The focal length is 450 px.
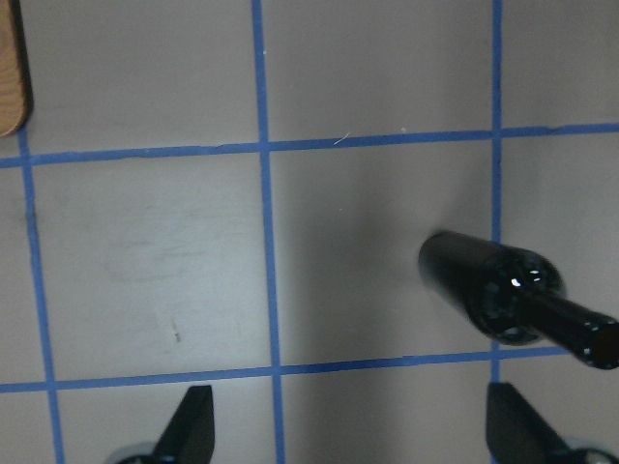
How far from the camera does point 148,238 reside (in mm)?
462

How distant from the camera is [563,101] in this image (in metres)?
0.460

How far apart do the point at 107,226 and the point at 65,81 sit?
149mm

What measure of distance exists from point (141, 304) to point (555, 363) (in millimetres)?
455

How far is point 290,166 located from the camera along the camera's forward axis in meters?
0.459

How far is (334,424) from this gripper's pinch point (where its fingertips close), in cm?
36.8

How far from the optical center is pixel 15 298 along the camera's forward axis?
1.524 feet

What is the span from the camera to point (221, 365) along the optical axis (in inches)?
18.95

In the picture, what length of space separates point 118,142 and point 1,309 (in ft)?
0.708

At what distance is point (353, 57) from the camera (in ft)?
1.470

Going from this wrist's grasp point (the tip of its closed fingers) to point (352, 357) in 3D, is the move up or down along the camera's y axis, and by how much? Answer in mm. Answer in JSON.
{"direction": "down", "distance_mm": 78}

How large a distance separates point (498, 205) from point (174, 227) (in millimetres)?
339

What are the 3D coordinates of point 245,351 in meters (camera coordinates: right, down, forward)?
(-0.074, 0.129, 0.480)

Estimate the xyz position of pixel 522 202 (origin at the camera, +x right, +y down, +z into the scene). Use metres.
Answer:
(0.220, -0.030, 0.471)

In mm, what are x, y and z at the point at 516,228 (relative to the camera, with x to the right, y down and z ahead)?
(216, -3, 475)

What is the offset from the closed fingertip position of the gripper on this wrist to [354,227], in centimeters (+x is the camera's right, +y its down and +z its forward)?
(3.1, -6.2, 30.8)

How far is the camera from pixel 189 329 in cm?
47.5

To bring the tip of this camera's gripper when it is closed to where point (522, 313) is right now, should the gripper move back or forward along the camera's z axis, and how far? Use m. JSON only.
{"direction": "forward", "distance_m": 0.131}

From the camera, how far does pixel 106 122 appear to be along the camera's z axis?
44.7 centimetres

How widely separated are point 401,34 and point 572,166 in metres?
0.225

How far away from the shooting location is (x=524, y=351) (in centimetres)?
49.1

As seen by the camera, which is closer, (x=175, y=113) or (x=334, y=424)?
(x=175, y=113)

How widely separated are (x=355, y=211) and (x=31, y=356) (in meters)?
0.376

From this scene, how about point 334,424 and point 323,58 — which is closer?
point 323,58
